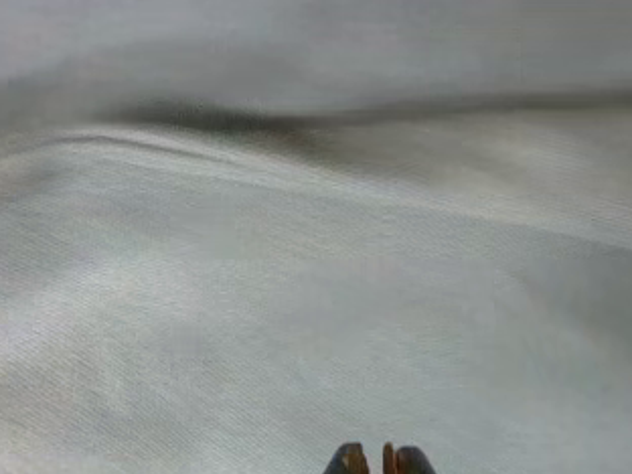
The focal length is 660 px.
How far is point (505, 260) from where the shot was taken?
0.527ft

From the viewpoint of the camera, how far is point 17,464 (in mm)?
176

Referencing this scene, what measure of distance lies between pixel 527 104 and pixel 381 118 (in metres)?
0.035

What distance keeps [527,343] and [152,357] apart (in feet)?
0.311

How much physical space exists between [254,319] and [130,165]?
0.047 m

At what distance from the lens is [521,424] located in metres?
0.167

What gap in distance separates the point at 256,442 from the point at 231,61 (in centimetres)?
9.5

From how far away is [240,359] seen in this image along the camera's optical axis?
0.553 ft

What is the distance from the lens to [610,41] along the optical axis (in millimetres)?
150

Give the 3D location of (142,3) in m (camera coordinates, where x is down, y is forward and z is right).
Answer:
(-0.054, 0.155, -0.039)

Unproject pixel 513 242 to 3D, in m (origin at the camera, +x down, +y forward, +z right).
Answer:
(0.001, 0.160, 0.049)

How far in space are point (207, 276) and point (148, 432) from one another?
0.044m

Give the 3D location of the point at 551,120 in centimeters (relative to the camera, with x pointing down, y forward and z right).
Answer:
(-2.8, 15.4, 5.8)

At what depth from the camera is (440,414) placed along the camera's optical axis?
0.552 feet

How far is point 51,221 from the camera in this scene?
16.5cm

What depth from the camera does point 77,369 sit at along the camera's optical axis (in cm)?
17.1

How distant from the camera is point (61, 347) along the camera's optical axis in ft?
0.559

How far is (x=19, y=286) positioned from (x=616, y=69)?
0.154 metres
